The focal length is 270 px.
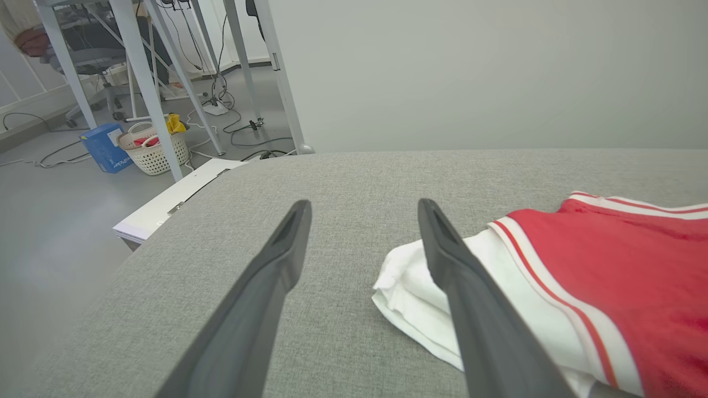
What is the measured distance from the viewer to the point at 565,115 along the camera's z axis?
0.48 m

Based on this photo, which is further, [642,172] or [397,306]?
[642,172]

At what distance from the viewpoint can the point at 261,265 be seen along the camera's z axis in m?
0.07

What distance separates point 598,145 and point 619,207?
0.40 m

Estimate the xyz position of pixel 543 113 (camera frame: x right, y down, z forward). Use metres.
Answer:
(0.351, -0.141, 0.485)

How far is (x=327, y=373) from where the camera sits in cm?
15.1

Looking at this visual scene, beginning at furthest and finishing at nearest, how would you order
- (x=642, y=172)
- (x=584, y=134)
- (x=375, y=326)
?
1. (x=584, y=134)
2. (x=642, y=172)
3. (x=375, y=326)

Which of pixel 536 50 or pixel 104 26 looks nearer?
pixel 536 50

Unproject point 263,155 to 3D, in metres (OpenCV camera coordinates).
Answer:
(-0.363, -0.138, 1.088)

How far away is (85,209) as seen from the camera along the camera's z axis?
105.4 centimetres

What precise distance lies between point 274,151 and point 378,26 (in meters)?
0.75

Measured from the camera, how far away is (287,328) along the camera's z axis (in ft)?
0.58

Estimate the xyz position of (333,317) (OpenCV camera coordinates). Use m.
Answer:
(-0.013, 0.084, 0.176)

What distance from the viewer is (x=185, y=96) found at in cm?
223.9

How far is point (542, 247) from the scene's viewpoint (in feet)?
0.60

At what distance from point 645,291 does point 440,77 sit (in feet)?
1.44

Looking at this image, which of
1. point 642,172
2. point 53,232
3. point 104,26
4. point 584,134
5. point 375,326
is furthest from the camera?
point 104,26

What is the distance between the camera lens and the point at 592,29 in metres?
0.39

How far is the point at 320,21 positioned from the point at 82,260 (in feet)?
3.34

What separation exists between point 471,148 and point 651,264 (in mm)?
429

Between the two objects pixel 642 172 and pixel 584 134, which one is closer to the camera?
pixel 642 172

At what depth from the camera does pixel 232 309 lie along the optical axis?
62 millimetres

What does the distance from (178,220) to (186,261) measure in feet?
0.29
